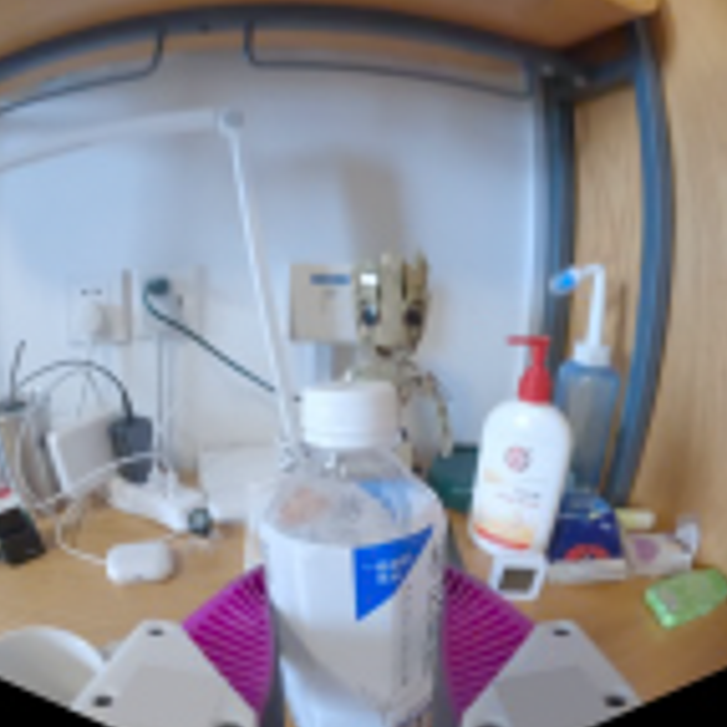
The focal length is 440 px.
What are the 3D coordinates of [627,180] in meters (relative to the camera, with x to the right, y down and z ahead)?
(0.294, -0.207, 0.398)

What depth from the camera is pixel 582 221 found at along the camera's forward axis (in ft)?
1.622

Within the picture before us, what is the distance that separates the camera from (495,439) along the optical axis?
1.122 feet

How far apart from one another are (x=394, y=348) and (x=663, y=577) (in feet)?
1.087

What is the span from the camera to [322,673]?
0.099 m

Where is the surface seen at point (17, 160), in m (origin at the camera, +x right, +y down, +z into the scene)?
(-0.349, -0.214, 0.307)

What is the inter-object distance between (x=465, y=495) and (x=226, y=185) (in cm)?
42.0

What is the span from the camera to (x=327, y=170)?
1.557ft

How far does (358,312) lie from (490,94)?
37.5 cm

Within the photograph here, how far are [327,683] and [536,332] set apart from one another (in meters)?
0.539

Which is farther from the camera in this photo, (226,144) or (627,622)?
(226,144)

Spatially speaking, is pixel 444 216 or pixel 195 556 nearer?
pixel 195 556

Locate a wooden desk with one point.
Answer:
(38, 622)

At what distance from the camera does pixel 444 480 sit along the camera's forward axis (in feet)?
1.440

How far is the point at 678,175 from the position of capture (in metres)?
0.320

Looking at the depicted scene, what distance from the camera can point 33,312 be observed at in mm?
429

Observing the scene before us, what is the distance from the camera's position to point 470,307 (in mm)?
551

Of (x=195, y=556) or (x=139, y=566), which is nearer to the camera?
(x=139, y=566)
